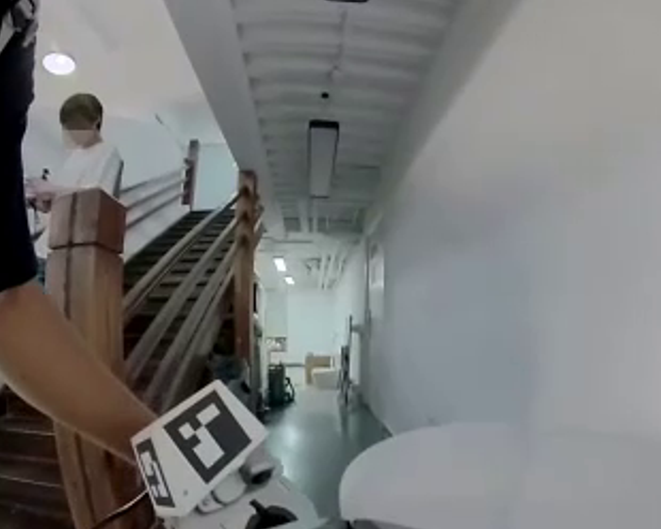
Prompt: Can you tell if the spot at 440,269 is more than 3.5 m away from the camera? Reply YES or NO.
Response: NO.

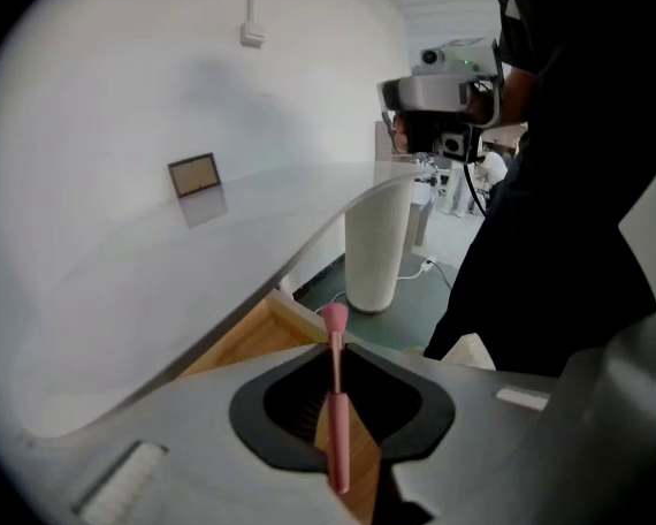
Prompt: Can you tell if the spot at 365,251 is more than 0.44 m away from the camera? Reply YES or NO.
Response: YES.

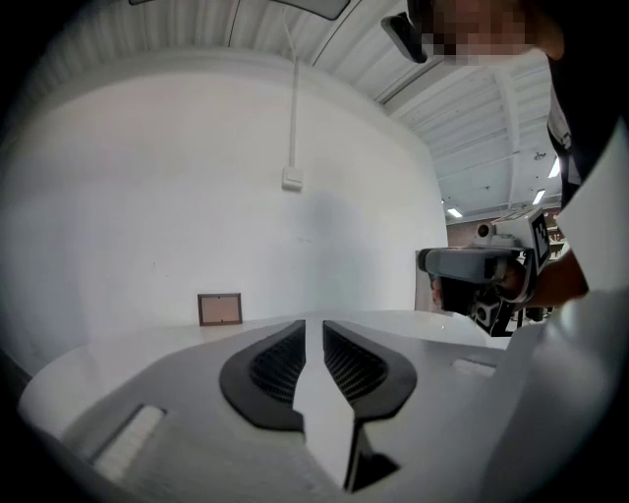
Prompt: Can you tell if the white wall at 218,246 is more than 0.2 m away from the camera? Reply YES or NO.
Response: YES.

